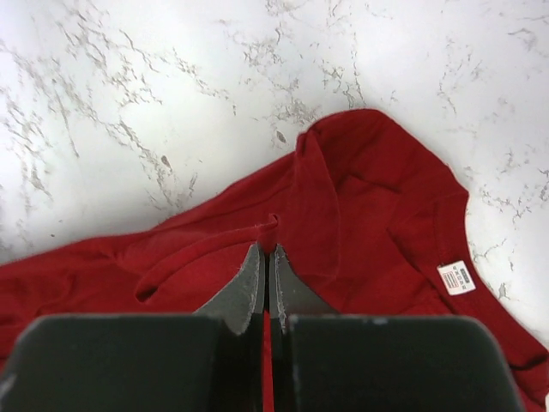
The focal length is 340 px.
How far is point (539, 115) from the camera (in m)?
0.255
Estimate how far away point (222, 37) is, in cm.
32.8
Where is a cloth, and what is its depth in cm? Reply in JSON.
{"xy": [363, 208], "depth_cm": 28.9}
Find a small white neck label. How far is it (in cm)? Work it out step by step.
Location: (455, 274)
Edge pixels: (450, 264), (463, 293)
Span in pixels = sqrt((463 - 450)**2 + (293 - 264)**2) = 32 px
True span ~ 2.6 cm
Distance = focal length * true span / span in pixels = 340 * 2.6 / 32 = 27.6 cm
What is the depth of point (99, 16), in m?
0.370
